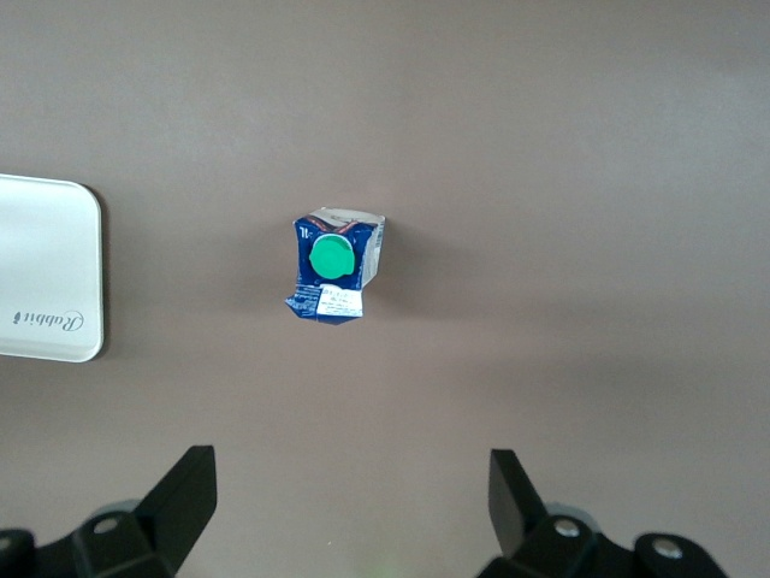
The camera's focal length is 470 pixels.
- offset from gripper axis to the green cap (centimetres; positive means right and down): (-3.0, -6.2)
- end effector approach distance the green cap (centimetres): 20.2
